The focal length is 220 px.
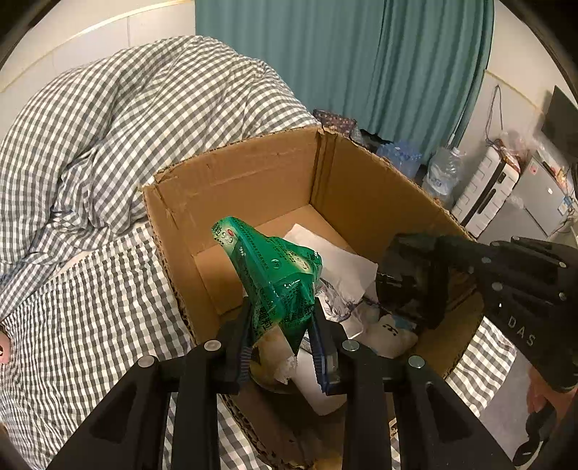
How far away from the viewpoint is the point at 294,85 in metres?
1.29

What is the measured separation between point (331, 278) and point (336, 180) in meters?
0.15

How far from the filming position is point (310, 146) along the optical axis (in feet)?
0.88

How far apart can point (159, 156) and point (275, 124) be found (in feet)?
0.71

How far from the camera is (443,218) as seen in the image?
16.7 centimetres

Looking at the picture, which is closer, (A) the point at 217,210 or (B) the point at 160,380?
(B) the point at 160,380

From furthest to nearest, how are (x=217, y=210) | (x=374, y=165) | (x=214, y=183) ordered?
(x=217, y=210) → (x=214, y=183) → (x=374, y=165)

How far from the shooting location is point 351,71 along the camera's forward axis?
1.34 metres

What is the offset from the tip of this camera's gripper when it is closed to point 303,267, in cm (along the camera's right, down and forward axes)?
(1.2, -2.5, -2.3)

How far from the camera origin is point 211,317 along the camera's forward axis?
19.4 centimetres

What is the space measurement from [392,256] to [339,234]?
0.18m

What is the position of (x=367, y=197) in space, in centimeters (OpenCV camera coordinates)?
(10.5, -5.9, 24.7)

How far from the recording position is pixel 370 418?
0.04 m

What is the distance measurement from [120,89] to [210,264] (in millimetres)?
343

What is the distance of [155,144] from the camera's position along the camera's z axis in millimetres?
271

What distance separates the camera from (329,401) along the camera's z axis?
0.14 m

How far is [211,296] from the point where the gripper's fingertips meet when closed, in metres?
0.17

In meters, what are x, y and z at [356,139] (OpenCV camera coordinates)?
(0.648, -0.926, 1.670)

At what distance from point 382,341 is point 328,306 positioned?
0.07m

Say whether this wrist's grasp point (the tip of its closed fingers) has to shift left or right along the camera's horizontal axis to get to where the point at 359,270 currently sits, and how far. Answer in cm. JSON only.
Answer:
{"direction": "right", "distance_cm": 7.1}

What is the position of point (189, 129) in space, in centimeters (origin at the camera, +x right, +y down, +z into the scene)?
(-14.2, -18.6, 29.4)

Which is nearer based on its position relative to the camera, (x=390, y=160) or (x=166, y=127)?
(x=166, y=127)

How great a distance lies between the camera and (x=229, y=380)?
64 millimetres

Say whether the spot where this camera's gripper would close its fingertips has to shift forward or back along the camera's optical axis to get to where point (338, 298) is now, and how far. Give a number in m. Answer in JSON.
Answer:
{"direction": "forward", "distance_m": 0.060}

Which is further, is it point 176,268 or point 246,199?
point 246,199

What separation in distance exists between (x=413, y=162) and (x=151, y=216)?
5.812 ft

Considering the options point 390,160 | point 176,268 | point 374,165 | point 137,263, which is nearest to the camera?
point 176,268
